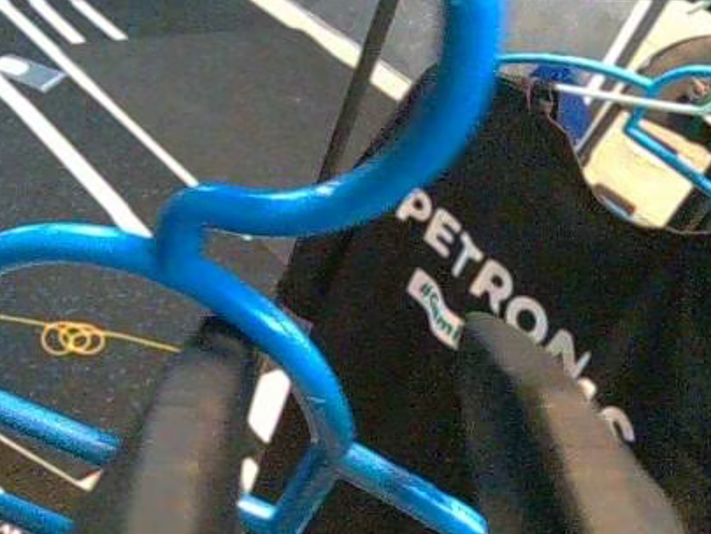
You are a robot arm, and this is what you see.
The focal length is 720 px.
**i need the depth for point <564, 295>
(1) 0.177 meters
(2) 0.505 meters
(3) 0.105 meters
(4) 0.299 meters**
(2)

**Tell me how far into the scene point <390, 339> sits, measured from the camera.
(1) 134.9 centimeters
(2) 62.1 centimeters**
(2)

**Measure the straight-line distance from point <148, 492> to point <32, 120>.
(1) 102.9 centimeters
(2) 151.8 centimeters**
(2)

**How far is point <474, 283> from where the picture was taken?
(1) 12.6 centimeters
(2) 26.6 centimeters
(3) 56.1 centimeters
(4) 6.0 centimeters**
(3)

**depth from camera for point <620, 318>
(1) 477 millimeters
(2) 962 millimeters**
(1)

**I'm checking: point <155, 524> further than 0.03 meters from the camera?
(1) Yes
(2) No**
(1)

